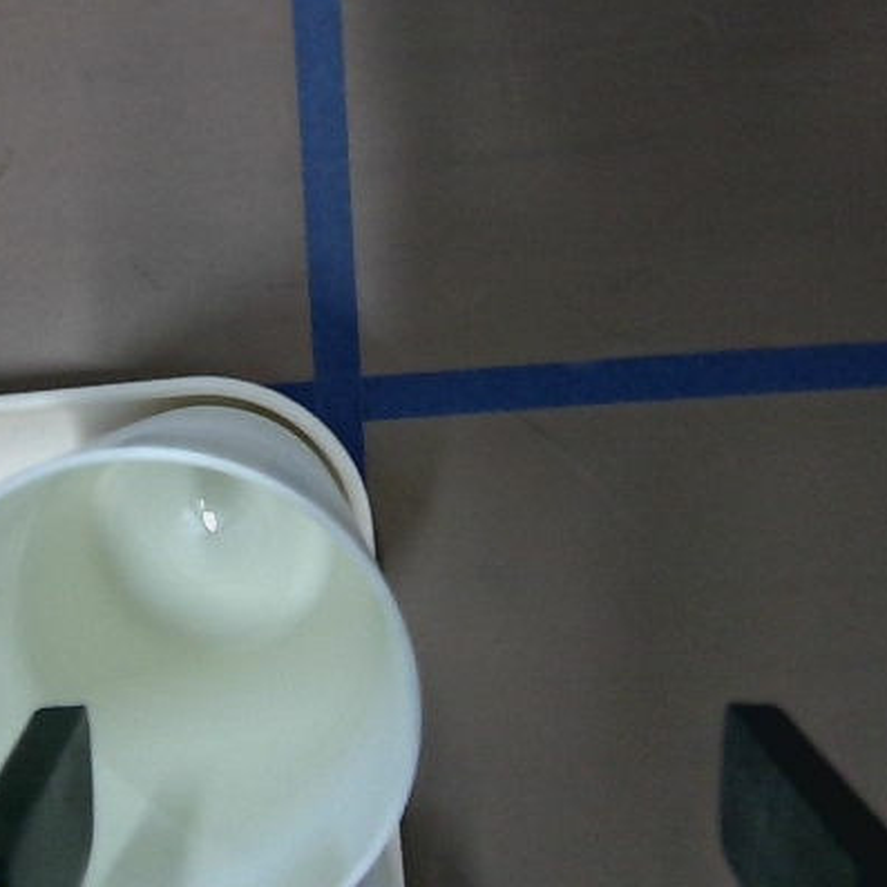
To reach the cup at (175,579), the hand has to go left.
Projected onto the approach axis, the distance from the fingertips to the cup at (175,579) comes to 2.7 in.
